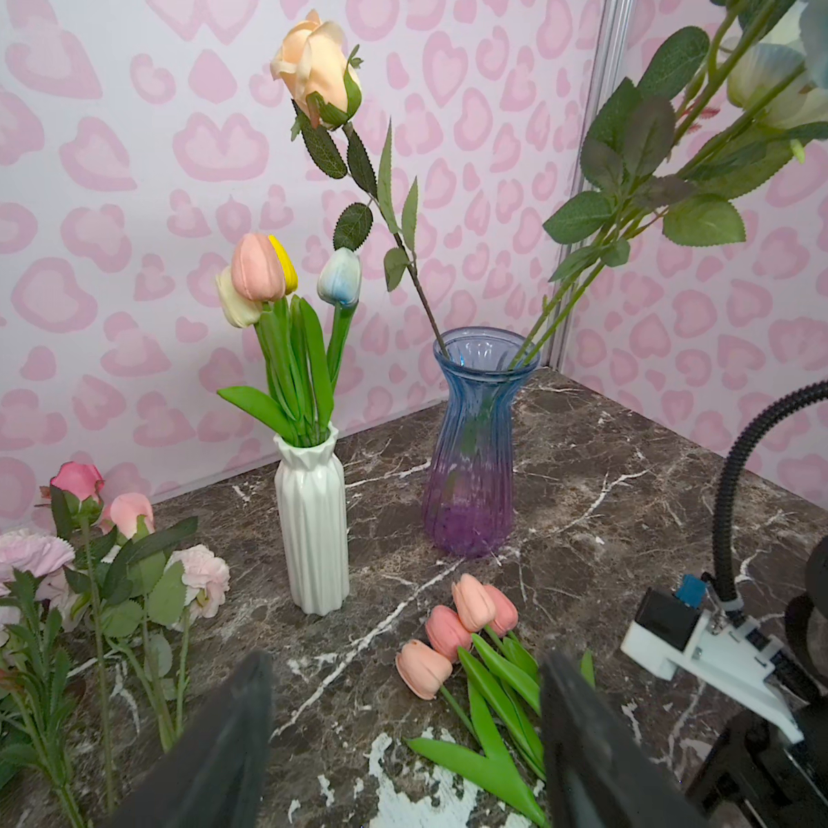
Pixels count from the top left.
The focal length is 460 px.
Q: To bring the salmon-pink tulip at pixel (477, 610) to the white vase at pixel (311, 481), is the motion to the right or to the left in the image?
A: Left
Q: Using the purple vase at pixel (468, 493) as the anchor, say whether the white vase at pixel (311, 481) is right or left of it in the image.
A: Left
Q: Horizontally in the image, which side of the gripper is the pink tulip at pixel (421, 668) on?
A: Right
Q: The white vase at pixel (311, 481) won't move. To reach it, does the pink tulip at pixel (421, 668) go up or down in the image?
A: Up
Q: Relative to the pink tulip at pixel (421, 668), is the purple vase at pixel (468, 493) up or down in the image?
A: Up
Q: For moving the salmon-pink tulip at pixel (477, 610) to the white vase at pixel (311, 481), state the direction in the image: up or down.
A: Up
